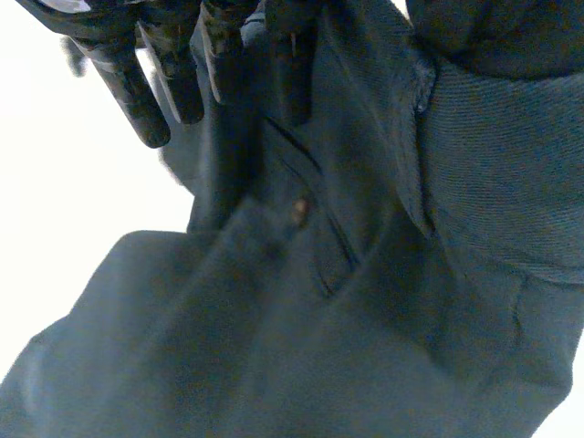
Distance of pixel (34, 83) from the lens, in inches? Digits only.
24.3

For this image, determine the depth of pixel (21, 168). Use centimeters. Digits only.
61.8

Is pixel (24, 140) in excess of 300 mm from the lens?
Yes.

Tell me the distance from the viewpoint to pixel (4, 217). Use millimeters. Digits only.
608

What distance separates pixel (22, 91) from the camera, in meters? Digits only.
0.607

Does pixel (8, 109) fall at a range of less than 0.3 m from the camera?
No.

